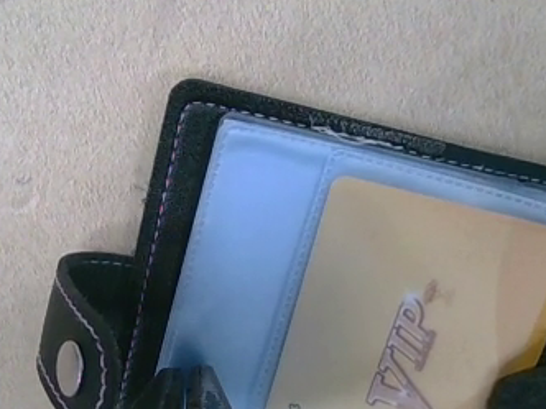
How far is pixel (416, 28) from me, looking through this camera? 14.2 centimeters
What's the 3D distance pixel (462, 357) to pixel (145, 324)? 7.3 centimeters
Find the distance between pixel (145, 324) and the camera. 14.0 centimeters
